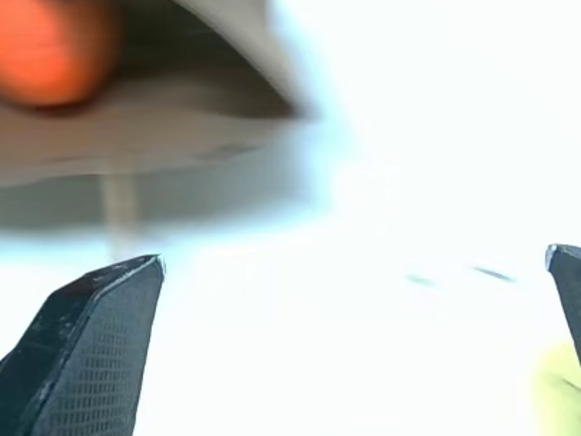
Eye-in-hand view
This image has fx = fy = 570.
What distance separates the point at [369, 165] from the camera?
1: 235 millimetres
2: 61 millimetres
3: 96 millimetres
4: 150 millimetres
1
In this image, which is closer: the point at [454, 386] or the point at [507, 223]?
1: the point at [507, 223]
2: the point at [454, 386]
2
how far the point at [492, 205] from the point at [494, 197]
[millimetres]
5 millimetres
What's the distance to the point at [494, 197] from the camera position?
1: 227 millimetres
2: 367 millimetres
1
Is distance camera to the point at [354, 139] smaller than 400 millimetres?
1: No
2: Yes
2
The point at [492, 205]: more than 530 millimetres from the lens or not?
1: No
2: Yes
1
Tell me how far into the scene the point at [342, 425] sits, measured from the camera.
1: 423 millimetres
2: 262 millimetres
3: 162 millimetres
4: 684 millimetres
3
